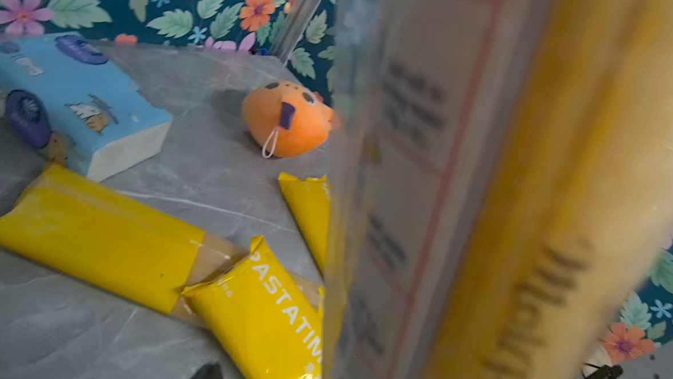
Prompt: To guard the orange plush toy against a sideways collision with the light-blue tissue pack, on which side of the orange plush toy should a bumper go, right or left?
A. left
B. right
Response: A.

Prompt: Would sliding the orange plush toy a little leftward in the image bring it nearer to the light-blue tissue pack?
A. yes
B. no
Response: A.

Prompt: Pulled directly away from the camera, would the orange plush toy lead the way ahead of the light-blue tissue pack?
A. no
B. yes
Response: B.

